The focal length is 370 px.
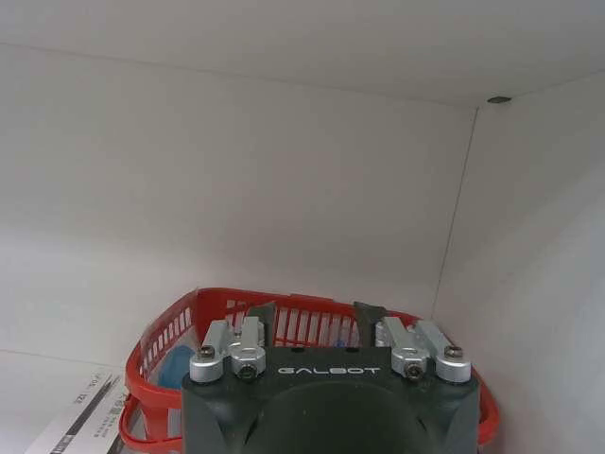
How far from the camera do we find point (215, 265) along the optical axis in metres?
0.42

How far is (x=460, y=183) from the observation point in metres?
0.40

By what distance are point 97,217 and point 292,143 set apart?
23.2 centimetres

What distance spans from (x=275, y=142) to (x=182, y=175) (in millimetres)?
107

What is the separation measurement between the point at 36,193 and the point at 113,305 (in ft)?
0.50

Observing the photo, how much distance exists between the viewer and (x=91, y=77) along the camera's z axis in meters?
0.38

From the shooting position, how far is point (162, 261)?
16.57 inches

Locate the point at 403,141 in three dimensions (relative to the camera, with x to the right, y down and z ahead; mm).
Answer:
(111, -94, 391)

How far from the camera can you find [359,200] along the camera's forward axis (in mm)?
404

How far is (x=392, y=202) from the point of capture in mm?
404

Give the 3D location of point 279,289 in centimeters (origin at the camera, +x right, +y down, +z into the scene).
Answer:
(-2.1, 6.8, 42.2)

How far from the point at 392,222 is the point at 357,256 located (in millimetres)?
54

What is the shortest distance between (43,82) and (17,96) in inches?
1.22

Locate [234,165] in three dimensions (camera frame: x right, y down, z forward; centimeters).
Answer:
(-6.8, -7.0, 39.9)

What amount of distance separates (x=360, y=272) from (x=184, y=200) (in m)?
0.21

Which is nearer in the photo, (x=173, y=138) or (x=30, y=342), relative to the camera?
(x=173, y=138)

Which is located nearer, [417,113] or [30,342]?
[417,113]

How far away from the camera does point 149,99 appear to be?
386 millimetres

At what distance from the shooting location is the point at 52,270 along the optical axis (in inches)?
16.68

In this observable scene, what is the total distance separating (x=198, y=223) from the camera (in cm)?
41.2
